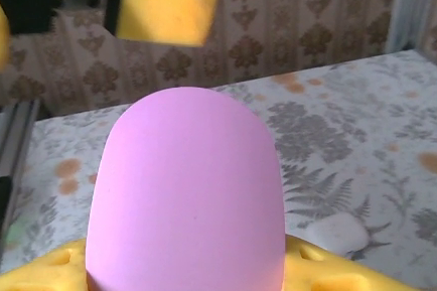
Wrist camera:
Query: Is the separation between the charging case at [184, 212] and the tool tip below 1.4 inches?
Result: yes
